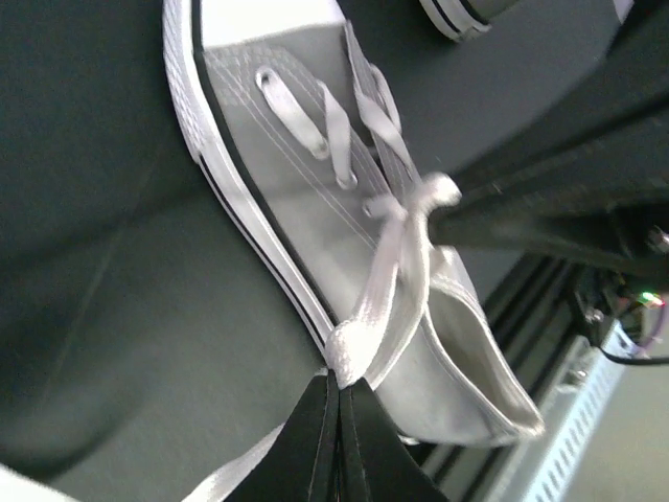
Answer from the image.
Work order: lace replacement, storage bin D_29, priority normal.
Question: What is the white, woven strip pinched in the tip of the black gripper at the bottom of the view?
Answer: A shoelace

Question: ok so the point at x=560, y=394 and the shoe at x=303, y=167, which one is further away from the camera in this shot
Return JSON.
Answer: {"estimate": "point at x=560, y=394"}

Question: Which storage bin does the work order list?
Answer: The work order lists storage bin D_29.

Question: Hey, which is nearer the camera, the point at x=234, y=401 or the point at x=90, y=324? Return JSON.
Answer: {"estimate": "point at x=90, y=324"}

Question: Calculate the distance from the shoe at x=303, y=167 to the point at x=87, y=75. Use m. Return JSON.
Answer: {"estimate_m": 0.089}

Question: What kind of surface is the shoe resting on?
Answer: It is resting on a plain, dark grey surface.

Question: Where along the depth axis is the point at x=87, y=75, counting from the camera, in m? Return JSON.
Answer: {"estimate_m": 0.155}

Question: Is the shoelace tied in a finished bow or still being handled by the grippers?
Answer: Still being handled

